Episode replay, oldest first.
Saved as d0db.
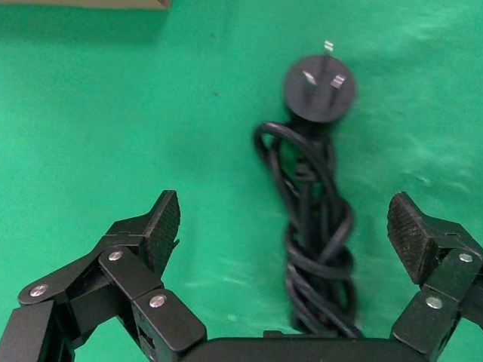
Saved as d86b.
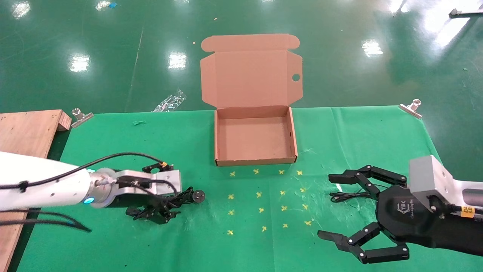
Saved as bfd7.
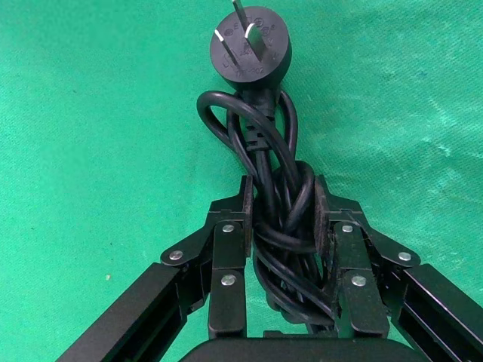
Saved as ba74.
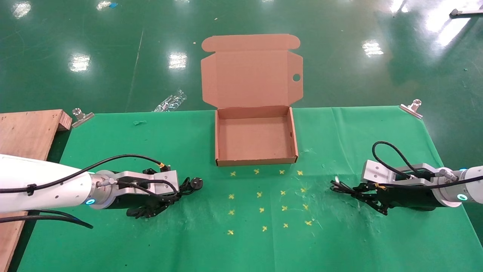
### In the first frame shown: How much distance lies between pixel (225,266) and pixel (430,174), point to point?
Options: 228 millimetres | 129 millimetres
129 millimetres

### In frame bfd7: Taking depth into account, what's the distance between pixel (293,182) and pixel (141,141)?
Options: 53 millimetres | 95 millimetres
95 millimetres

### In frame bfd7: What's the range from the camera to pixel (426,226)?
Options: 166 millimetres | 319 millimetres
166 millimetres

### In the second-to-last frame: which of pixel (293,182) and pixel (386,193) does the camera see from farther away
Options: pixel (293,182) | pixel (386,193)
pixel (386,193)

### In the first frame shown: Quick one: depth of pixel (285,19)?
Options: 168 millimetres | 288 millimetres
168 millimetres

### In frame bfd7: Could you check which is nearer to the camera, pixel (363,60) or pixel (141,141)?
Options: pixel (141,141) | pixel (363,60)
pixel (363,60)

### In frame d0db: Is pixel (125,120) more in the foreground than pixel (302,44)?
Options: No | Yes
No

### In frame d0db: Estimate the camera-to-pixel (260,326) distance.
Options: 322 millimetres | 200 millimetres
200 millimetres

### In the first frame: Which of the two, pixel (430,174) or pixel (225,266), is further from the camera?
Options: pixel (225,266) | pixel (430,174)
pixel (225,266)

